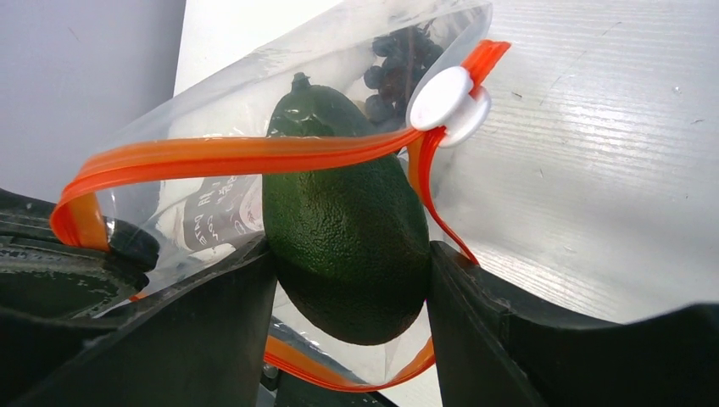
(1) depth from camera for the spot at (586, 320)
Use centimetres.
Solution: The distance between the lens and the spot at (586, 320) is 7 cm.
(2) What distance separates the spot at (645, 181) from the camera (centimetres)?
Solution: The spot at (645, 181) lies at roughly 23 cm from the camera.
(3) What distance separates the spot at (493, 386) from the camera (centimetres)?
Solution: Relative to the camera, the spot at (493, 386) sits at a depth of 8 cm.
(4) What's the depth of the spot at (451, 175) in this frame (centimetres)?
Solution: Measured from the camera, the spot at (451, 175) is 31 cm away.
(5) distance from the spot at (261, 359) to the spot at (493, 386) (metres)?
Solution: The distance separating the spot at (261, 359) and the spot at (493, 386) is roughly 0.08 m.
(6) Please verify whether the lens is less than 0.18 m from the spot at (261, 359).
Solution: yep
